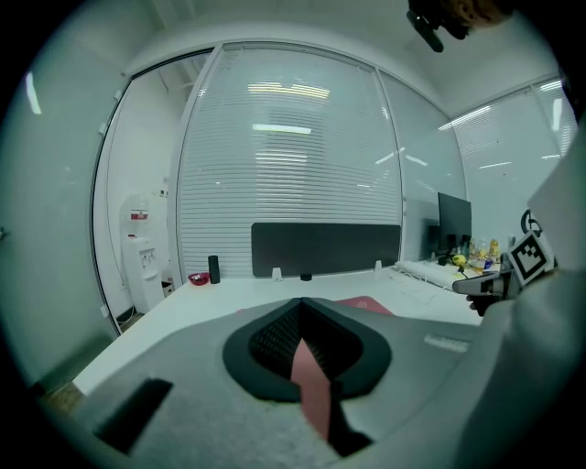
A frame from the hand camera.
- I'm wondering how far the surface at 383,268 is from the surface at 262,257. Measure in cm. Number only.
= 64.6
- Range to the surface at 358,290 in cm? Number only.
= 47.8
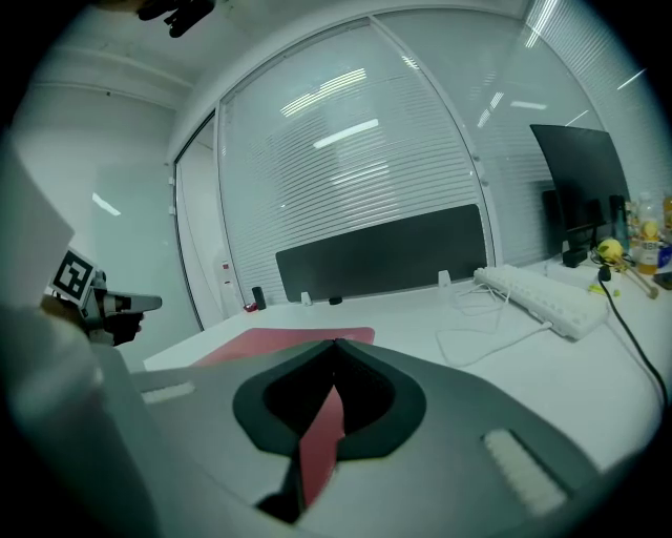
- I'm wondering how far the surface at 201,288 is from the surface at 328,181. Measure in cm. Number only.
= 190.9
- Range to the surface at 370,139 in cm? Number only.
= 49.7
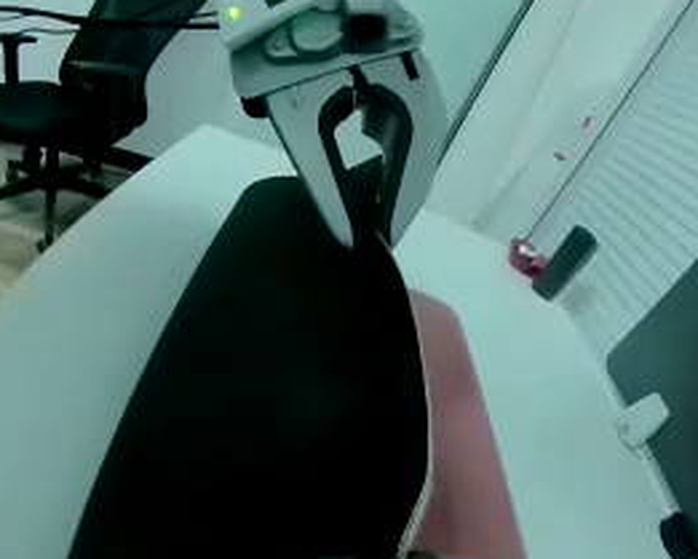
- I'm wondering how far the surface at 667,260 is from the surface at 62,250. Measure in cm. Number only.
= 63.1
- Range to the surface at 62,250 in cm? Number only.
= 28.3
